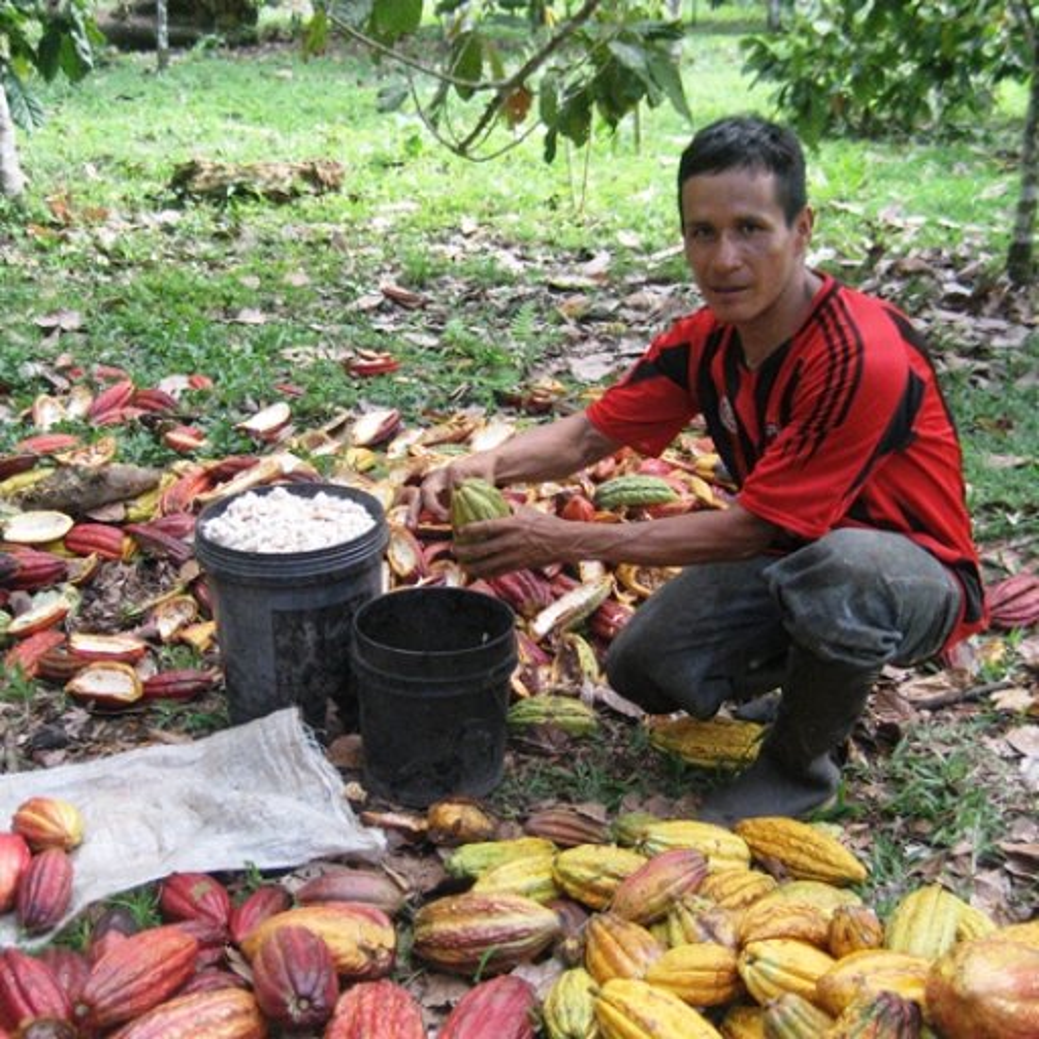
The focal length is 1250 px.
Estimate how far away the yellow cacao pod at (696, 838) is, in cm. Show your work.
Edges: (641, 830), (751, 857)
Real size ~ 24.5 cm
Size in pixels = sqrt((751 - 641)**2 + (857 - 830)**2) = 113 px
Distance = focal length * real size / size in pixels = 1250 * 24.5 / 113 = 271.0 cm
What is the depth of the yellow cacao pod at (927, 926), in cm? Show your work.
Edges: (886, 922), (959, 922)
Real size ~ 13.8 cm
Size in pixels = 959 - 886 = 73 px
Distance = focal length * real size / size in pixels = 1250 * 13.8 / 73 = 236.3 cm
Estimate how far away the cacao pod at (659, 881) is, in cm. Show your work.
Edges: (619, 916), (699, 851)
Real size ~ 20.7 cm
Size in pixels = sqrt((699 - 619)**2 + (916 - 851)**2) = 103 px
Distance = focal length * real size / size in pixels = 1250 * 20.7 / 103 = 251.2 cm
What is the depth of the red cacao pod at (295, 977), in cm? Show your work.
Edges: (295, 925), (295, 1030)
Real size ~ 18.6 cm
Size in pixels = 1030 - 925 = 105 px
Distance = focal length * real size / size in pixels = 1250 * 18.6 / 105 = 221.4 cm
